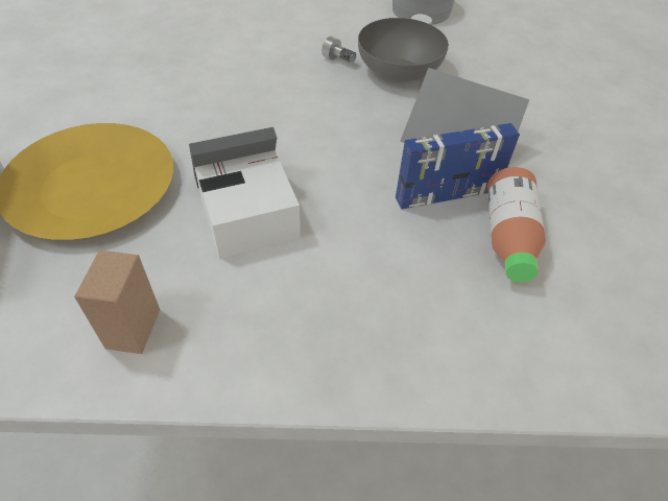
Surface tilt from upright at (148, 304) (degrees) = 0
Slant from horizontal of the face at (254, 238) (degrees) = 90
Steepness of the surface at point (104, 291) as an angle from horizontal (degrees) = 0
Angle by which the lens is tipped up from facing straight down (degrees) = 39
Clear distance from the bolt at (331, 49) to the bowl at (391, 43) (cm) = 0.9
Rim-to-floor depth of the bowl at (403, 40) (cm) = 4.6
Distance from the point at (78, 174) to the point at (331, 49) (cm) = 38.8
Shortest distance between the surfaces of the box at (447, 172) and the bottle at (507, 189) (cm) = 0.6
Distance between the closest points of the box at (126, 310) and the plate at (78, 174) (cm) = 8.2
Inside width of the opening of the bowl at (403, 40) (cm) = 12.3
